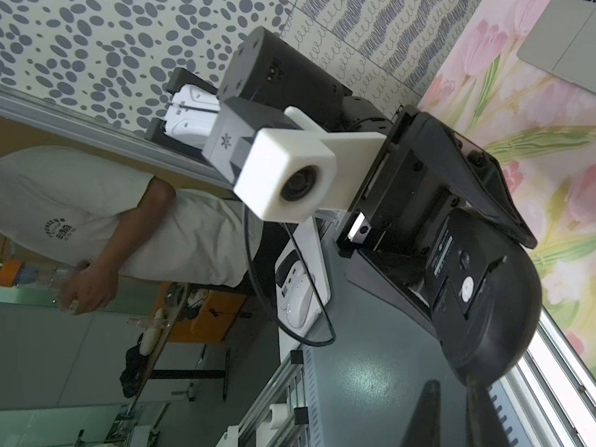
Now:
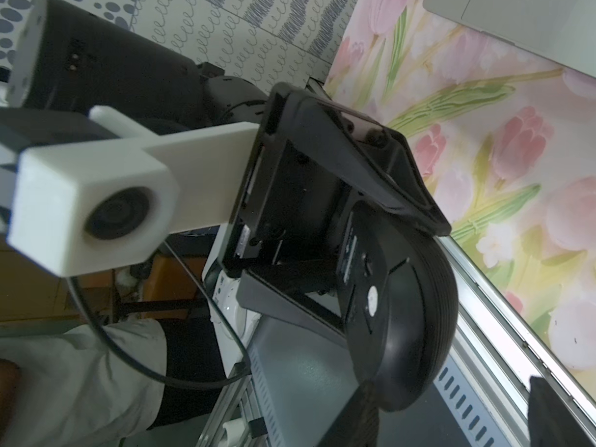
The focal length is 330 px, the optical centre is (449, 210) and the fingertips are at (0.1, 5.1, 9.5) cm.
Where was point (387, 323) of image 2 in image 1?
[487, 306]
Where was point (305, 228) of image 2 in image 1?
[402, 226]
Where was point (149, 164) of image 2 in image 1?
[325, 150]
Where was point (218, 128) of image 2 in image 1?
[361, 134]
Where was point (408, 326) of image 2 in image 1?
[505, 313]
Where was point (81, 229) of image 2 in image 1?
[281, 188]
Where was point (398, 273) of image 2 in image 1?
[497, 267]
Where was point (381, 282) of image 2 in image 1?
[479, 273]
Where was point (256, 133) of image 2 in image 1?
[383, 142]
